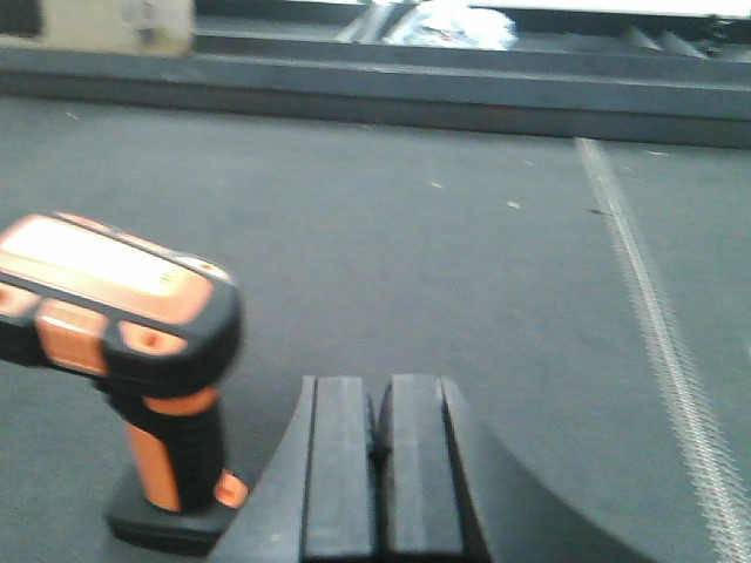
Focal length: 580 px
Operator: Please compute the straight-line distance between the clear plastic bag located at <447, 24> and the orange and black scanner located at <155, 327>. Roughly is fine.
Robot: approx. 139 centimetres
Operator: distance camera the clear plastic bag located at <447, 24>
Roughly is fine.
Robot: approx. 145 centimetres
